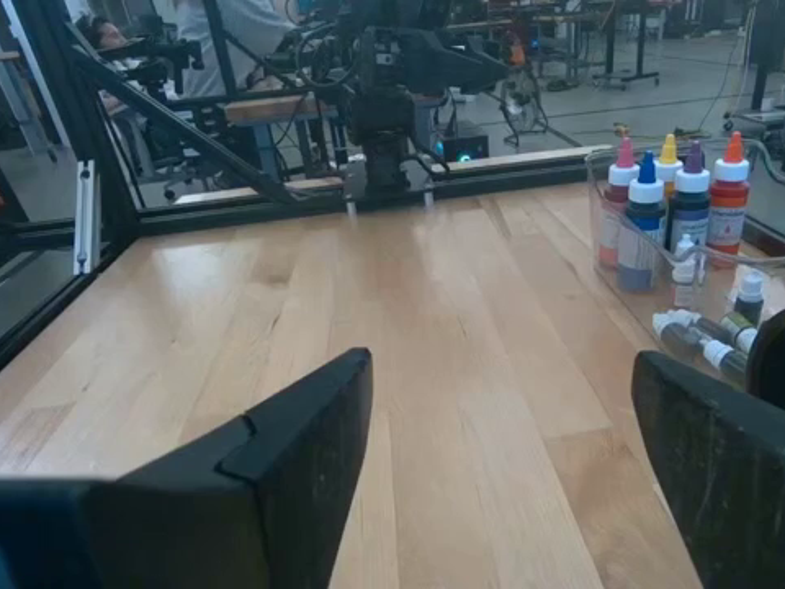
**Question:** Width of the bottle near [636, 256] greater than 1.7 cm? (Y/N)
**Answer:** Y.

